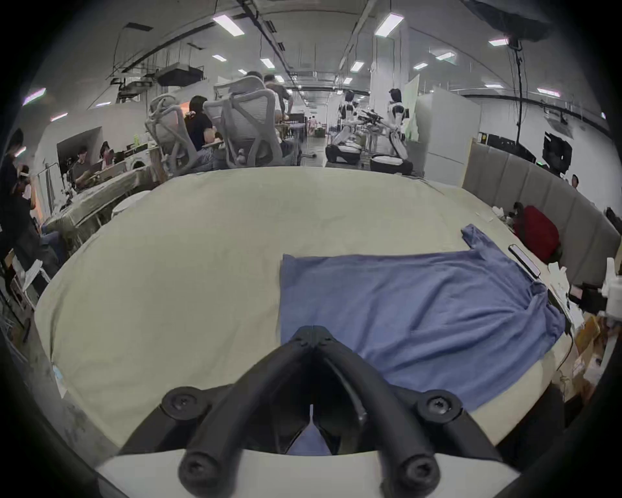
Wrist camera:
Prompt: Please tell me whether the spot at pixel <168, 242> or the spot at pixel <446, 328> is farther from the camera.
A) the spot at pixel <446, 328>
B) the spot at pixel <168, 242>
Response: B) the spot at pixel <168, 242>

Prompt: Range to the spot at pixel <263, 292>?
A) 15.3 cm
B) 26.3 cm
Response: B) 26.3 cm

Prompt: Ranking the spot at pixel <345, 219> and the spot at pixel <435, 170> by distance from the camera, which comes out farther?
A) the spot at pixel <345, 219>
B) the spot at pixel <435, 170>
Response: B) the spot at pixel <435, 170>

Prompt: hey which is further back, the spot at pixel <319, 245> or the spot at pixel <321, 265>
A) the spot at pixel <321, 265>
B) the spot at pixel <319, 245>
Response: B) the spot at pixel <319, 245>

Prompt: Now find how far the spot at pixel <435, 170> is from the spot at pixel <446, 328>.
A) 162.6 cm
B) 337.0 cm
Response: B) 337.0 cm

